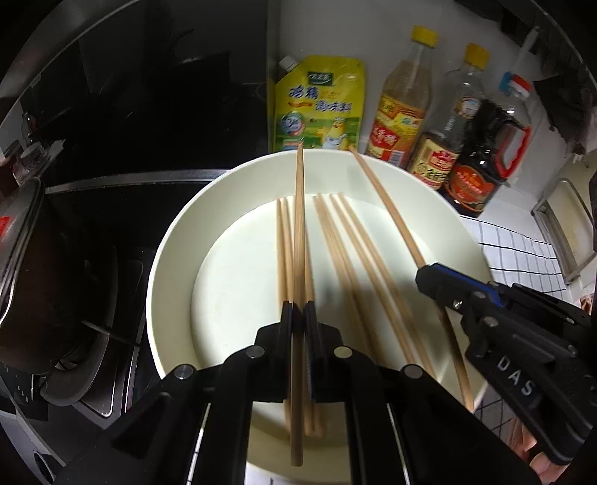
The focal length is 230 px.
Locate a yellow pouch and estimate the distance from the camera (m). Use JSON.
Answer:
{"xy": [317, 108], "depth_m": 0.274}

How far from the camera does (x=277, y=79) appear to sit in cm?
24.4

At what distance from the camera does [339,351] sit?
7.8cm

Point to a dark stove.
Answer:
(93, 231)

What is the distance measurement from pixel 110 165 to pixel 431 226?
511mm

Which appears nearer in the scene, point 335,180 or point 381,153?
point 335,180

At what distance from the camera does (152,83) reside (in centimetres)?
18.5

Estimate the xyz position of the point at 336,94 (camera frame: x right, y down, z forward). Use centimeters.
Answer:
(5.4, -21.6, 26.0)

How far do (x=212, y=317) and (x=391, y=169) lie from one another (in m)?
0.231

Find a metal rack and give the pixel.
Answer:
[563,223]

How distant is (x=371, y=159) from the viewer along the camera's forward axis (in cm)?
22.5

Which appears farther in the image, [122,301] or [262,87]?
[262,87]

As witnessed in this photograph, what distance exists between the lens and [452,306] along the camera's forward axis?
101mm

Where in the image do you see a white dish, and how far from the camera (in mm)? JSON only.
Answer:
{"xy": [163, 254], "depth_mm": 152}

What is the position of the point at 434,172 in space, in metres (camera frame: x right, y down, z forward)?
(0.197, -0.112, 0.272)

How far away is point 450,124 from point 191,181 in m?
0.376

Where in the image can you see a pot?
[22,261]

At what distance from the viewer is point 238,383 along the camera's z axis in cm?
6.1

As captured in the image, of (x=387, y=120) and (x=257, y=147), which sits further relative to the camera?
(x=257, y=147)

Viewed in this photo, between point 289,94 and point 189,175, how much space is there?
18.8 cm

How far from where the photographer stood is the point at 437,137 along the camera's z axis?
23.7 centimetres

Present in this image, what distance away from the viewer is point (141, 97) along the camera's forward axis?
199 mm
